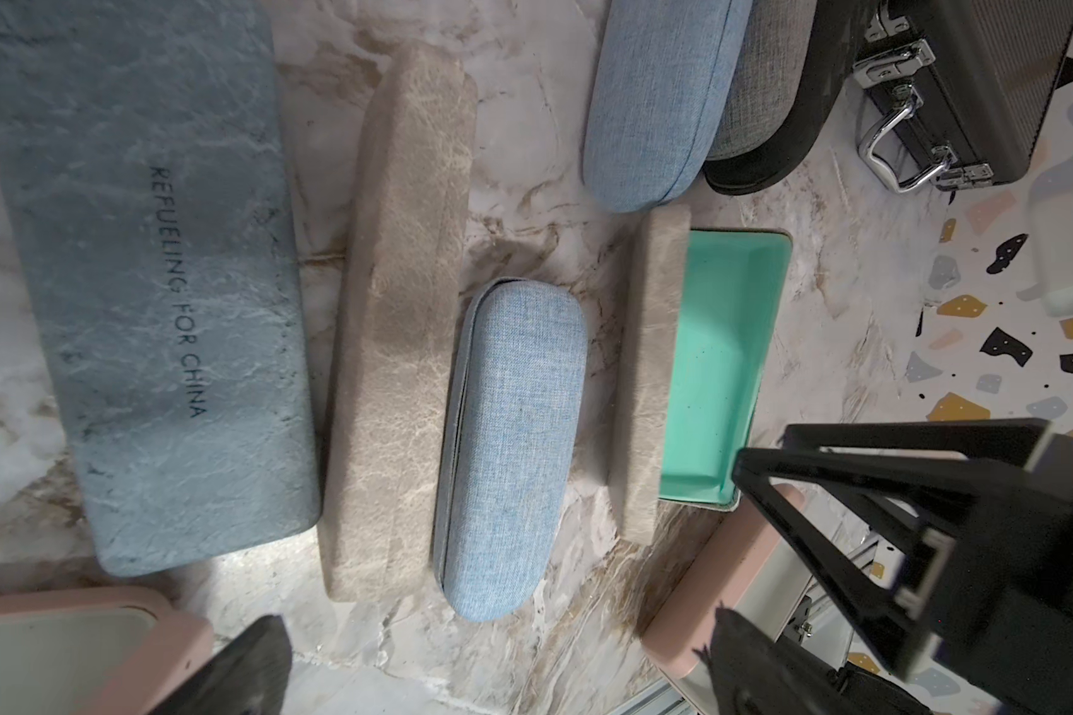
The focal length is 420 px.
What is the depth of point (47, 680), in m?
0.153
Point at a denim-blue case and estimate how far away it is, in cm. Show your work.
Location: (520, 360)
Edge pixels: (482, 620), (532, 281)
Apparent size = √((532 − 482)² + (620 − 281)²) = 343 px
True size ≈ 15.5 cm
Depth = focal length × true size / apparent size = 420 × 15.5 / 343 = 19.0 cm
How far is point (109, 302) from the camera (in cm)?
11.6
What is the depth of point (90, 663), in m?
0.156
